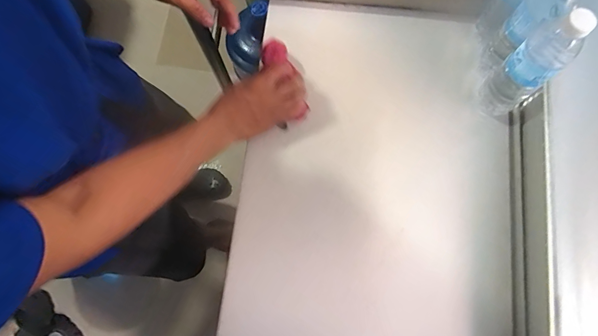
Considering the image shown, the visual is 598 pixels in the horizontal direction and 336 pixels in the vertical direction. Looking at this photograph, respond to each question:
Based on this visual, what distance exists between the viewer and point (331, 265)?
566 mm

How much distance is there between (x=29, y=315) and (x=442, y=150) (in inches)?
58.67

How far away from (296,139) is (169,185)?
0.739 ft

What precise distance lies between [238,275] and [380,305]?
215 mm

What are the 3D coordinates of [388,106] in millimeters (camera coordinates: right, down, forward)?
(152, -104, 633)

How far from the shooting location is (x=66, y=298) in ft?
4.40

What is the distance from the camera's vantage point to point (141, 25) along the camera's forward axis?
5.181 ft

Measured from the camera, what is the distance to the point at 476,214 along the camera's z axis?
565 mm

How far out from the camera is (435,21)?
0.65 meters

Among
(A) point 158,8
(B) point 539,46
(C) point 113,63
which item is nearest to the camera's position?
(B) point 539,46

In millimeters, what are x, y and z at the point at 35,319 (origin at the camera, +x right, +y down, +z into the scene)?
(-924, 533, 1322)

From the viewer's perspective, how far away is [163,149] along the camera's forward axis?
1.539ft

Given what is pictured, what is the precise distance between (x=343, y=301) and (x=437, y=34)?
18.79 inches

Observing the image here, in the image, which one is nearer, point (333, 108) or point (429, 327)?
point (429, 327)

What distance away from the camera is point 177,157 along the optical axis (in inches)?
18.64

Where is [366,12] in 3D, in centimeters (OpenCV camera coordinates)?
(12.1, -27.8, 66.8)

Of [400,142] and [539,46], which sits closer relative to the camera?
[539,46]

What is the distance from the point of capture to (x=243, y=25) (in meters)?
1.11

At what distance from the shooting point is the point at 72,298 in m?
1.34

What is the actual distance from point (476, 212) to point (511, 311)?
0.487ft

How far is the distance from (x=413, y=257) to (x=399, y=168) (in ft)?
0.46

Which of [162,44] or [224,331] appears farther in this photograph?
[162,44]

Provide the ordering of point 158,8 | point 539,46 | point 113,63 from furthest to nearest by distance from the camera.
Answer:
point 158,8
point 113,63
point 539,46
